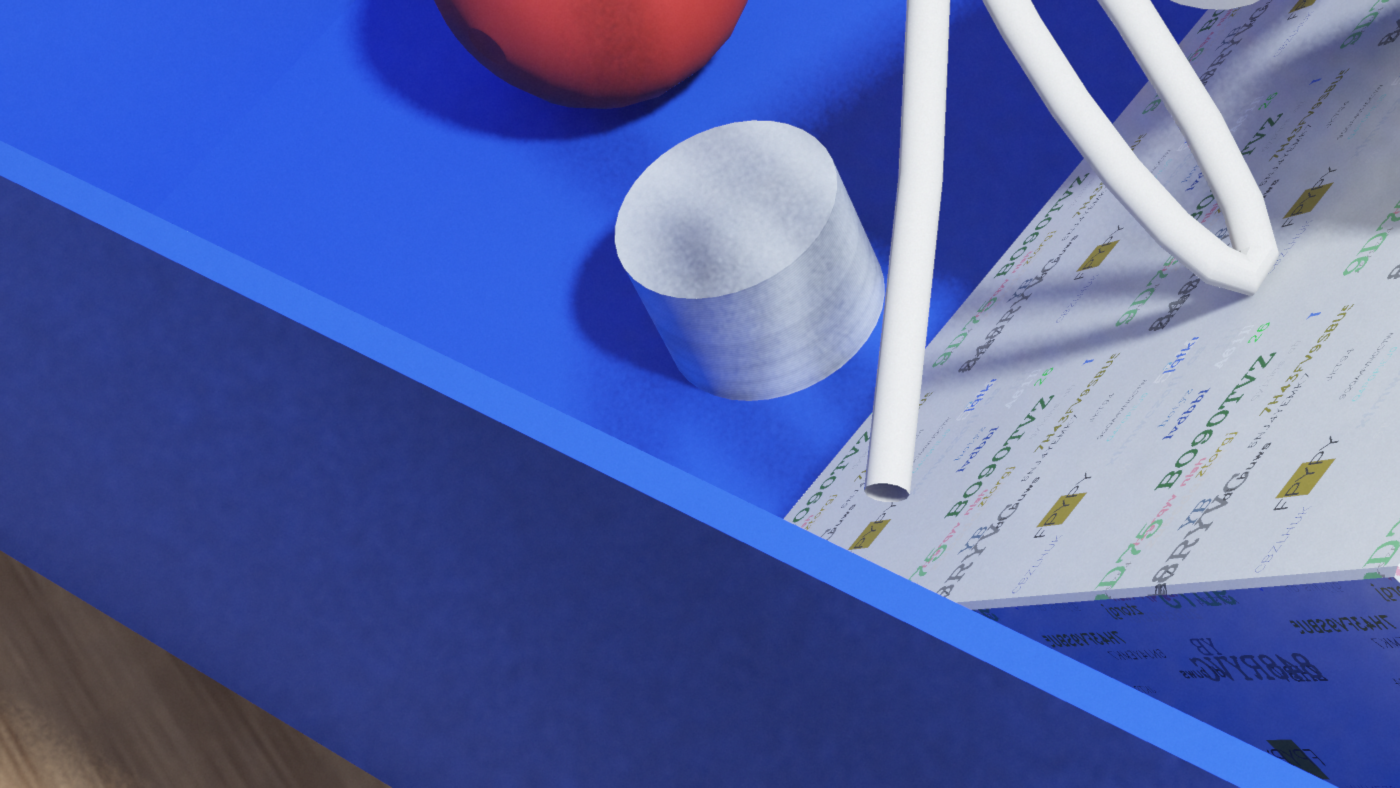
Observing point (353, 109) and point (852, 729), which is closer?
point (852, 729)

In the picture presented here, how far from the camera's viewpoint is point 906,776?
403 millimetres

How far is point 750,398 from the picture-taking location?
620mm

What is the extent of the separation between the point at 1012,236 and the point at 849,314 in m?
0.035

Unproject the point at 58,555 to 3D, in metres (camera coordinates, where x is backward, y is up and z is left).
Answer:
(-0.633, -0.030, 0.118)

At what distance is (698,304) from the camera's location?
601 mm

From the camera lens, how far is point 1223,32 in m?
0.565

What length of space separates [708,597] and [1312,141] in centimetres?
13.6

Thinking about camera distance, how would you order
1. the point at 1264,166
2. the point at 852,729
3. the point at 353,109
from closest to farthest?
the point at 852,729
the point at 1264,166
the point at 353,109

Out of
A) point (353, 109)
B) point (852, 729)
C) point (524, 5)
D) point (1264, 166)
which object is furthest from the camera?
point (353, 109)

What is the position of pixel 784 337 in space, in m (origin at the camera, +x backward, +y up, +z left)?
(-0.608, 0.010, -0.015)

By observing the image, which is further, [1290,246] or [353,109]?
[353,109]

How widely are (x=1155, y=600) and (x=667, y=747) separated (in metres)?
0.082

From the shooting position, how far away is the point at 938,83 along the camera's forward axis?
0.462m

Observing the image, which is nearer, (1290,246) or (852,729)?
(852,729)

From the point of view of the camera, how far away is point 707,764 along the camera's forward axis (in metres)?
0.455

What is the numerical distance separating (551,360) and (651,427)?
0.097 feet

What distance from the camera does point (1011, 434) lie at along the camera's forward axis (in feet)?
1.607

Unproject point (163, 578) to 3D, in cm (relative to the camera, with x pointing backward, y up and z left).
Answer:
(-58.8, -3.2, 9.2)

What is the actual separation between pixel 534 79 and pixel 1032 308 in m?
0.159

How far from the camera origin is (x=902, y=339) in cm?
44.4

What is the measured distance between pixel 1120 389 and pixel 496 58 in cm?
22.0

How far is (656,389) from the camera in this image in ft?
2.068
